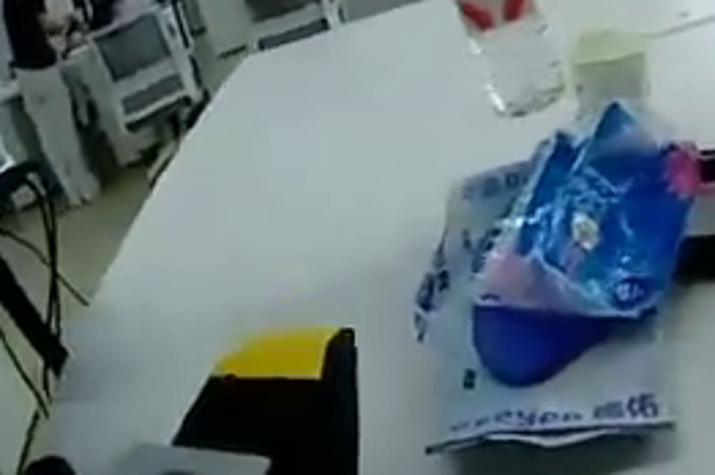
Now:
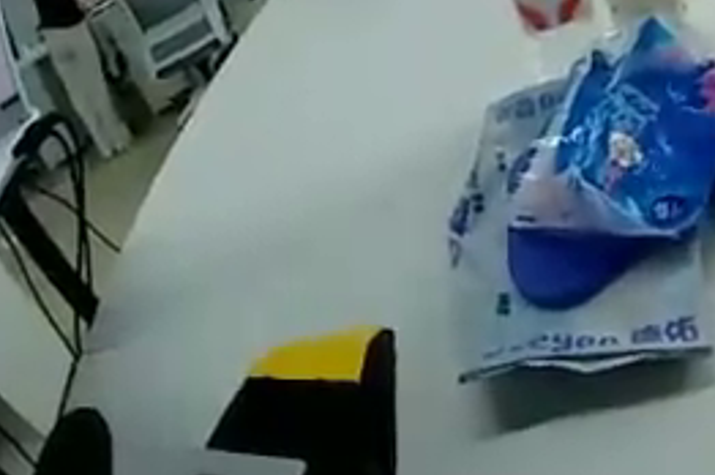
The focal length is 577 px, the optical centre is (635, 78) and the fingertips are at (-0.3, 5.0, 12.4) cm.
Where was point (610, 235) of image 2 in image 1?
[572, 316]
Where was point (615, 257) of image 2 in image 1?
[578, 337]
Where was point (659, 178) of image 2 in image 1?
[620, 260]
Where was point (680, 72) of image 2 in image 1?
[643, 155]
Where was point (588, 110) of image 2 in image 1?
[551, 192]
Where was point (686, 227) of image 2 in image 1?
[646, 308]
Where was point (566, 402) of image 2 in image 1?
out of view
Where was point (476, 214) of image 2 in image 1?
[441, 291]
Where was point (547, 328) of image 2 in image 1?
[511, 404]
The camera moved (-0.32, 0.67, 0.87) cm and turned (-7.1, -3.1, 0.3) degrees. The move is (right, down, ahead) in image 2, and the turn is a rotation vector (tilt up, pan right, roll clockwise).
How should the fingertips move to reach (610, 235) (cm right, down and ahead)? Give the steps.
Same point in image 1: (572, 316)
Lens distortion: too large to triangulate
Depth by eye ~ 26.7 cm
Right of the camera ~ -1.2 cm
Down from the camera ~ 7.5 cm
From the fingertips = (right, down, depth) - fingertips = (-1.2, 7.5, 26.7) - (-0.3, 5.0, 12.4) = (-0.9, 2.5, 14.3) cm
Between the fingers? no
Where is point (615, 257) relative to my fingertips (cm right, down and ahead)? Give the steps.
Same point in image 1: (578, 337)
Lens distortion: too large to triangulate
Depth by eye ~ 26.6 cm
Right of the camera ~ -1.0 cm
Down from the camera ~ 8.6 cm
From the fingertips = (right, down, depth) - fingertips = (-1.0, 8.6, 26.6) - (-0.3, 5.0, 12.4) = (-0.7, 3.6, 14.2) cm
Between the fingers? no
